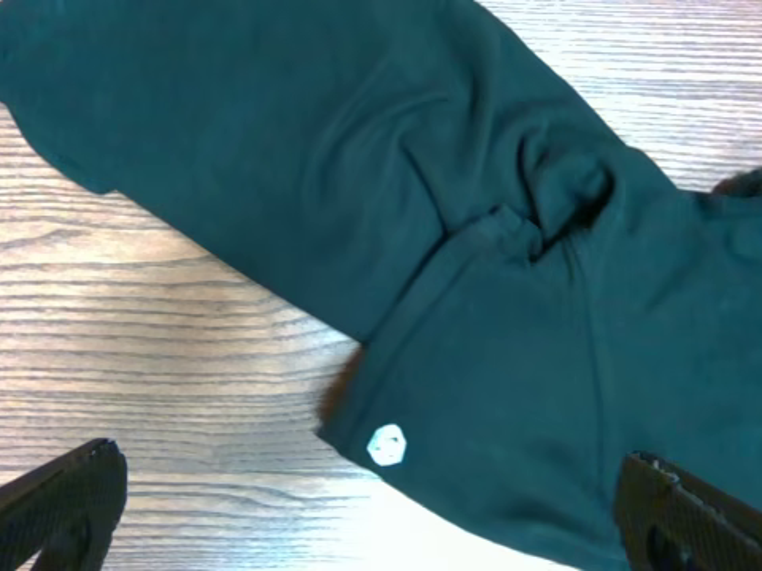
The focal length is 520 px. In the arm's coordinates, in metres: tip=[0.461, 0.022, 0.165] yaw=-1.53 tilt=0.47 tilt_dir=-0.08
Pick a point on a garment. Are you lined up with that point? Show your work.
Garment: at (599, 314)
Where the gripper would land: (350, 355)
Offset right in the image ~ 0.132 m
Offset up in the image ~ 0.021 m
Image right, in the arm's axes = (cos(yaw), sin(yaw)) = (cos(-1.53), sin(-1.53)) = (0.041, -0.999)
Image up, in the arm's axes = (-sin(yaw), cos(yaw)) = (0.999, 0.041)
Move = offset right * image right + offset up * image up = 0.132 * (0.041, -0.999) + 0.021 * (0.999, 0.041) = (0.026, -0.131) m
New position = tip + move = (0.461, 0.022) + (0.026, -0.131) = (0.487, -0.109) m
Length of the move = sqrt(0.026**2 + (-0.131)**2) = 0.134 m
Lined up (within 0.02 m)? 0.134 >= 0.02, so no
